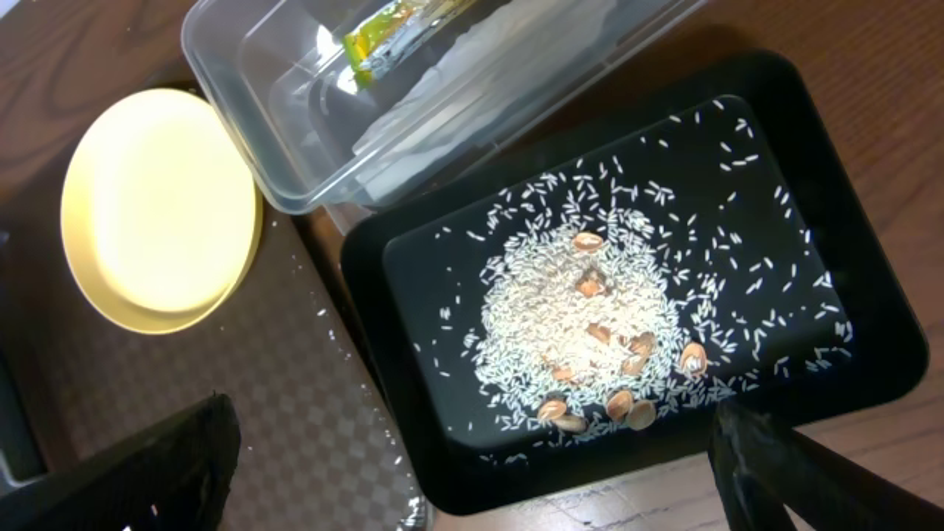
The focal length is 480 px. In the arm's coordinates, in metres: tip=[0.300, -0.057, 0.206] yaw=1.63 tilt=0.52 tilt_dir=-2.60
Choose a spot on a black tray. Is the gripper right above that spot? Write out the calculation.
Black tray: pixel (755, 83)
Going straight down, the gripper lands at: (556, 329)
Gap right in the image ≈ 0.110 m
Gap up in the image ≈ 0.140 m
Image right, in the arm's axes = (cos(yaw), sin(yaw)) = (cos(1.63), sin(1.63)) = (-0.059, 0.998)
Image up, in the arm's axes = (-sin(yaw), cos(yaw)) = (-0.998, -0.059)
Move = gap right × image right + gap up × image up = 0.110 × (-0.059, 0.998) + 0.140 × (-0.998, -0.059) = (-0.146, 0.102) m
Goal = tip + move = (0.300, -0.057) + (-0.146, 0.102) = (0.154, 0.045) m
Length of the move = √((-0.146)² + 0.102²) = 0.178 m
Lined up (within 0.02 m)? 0.178 ≥ 0.02, so no
